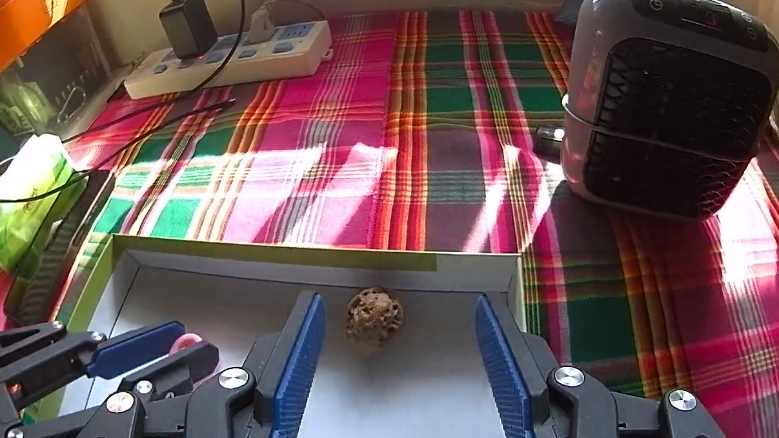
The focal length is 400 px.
Q1. If the screen darkens row by row starting at the bottom, which of the power strip or the walnut goes dark first?
A1. The walnut.

Q2. If the camera's far clipping plane were pulled steadily inward, which of the power strip or the walnut would get clipped first?
A2. The power strip.

Q3. If a radar at the camera scanned the scene, which of the power strip or the walnut would give the longer echo delay?
A3. The power strip.

Q4. If pixels are streamed from the bottom row upward, does the walnut arrive after the power strip?
A4. No.

